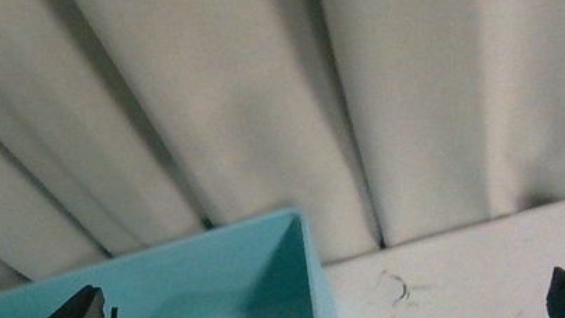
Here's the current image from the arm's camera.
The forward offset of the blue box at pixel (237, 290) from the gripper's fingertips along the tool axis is 251 millimeters.
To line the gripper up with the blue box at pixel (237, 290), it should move 25 millimeters to the left and 232 millimeters down.
